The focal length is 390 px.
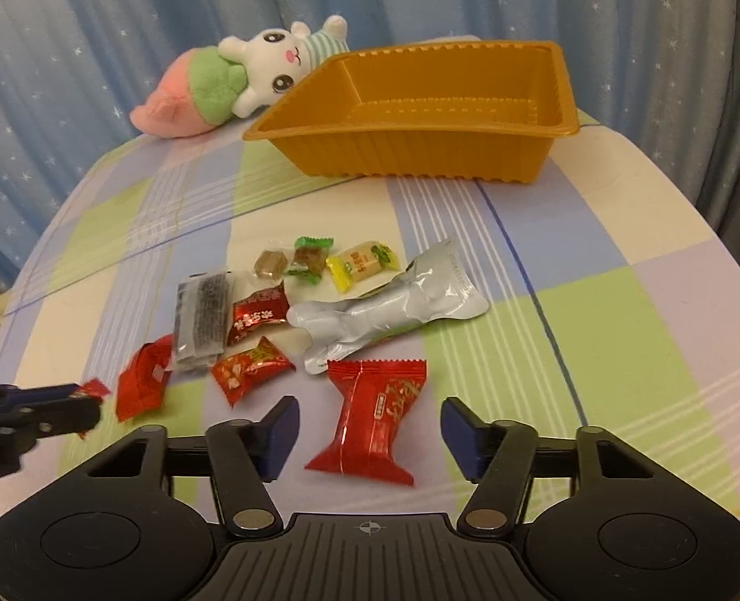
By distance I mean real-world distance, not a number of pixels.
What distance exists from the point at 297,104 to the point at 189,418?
12.25 inches

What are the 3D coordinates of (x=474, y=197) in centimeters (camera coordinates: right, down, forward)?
(8.2, -8.1, 29.9)

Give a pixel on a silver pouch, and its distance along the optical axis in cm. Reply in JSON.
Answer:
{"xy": [385, 314], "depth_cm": 22.4}

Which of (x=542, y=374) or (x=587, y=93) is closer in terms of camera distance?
(x=542, y=374)

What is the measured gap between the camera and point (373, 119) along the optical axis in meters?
0.415

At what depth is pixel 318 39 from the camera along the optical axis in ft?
1.567

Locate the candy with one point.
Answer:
[93,387]

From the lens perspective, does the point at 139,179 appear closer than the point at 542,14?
Yes

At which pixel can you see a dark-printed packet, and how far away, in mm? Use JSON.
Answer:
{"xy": [202, 314], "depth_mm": 260}

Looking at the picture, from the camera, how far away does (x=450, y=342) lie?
0.741ft

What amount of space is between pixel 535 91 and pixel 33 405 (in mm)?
491

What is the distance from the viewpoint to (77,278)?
1.267 feet

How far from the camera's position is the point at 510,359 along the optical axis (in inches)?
8.21

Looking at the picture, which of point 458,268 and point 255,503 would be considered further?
point 458,268

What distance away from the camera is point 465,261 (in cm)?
26.1

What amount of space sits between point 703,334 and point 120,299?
0.475 m

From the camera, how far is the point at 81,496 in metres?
0.051

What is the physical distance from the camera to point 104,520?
4.7cm

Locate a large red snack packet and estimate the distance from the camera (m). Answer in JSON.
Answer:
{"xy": [377, 398], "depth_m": 0.182}

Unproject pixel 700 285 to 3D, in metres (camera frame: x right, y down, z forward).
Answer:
(0.222, -0.012, 0.198)

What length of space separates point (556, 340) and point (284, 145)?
26.7 centimetres

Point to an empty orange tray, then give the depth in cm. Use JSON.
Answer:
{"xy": [423, 153], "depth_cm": 29.3}
